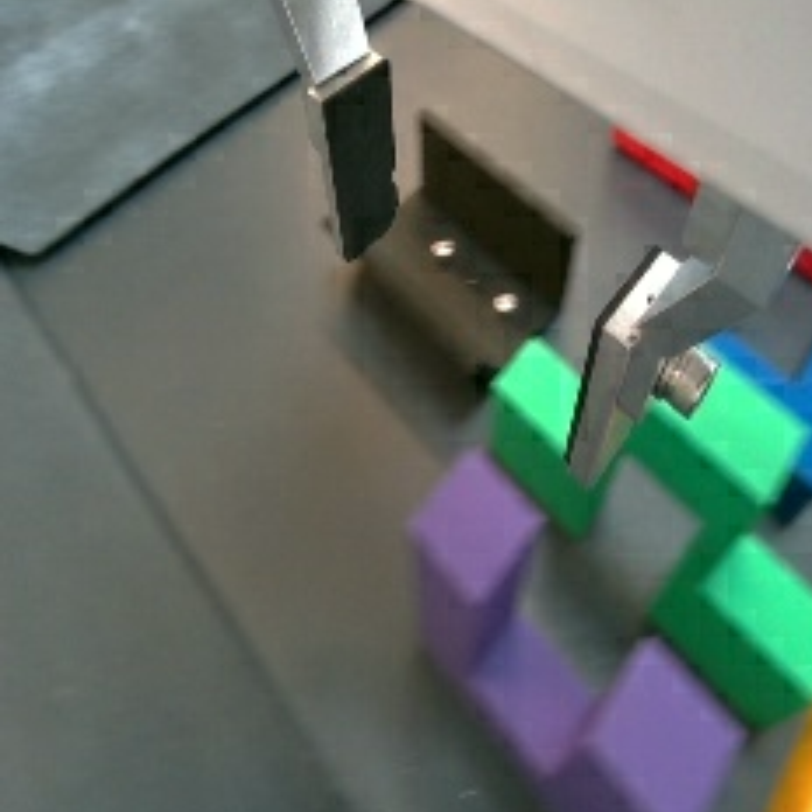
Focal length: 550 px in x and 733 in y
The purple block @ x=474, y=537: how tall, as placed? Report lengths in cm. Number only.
10.0
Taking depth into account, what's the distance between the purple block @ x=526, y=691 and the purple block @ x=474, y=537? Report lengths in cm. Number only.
7.1
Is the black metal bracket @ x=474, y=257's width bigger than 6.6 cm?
yes
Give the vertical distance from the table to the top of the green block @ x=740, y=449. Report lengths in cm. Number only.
10.0
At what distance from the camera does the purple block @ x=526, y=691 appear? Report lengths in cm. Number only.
21.4
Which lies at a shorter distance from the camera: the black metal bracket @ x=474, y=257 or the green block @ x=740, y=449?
green block
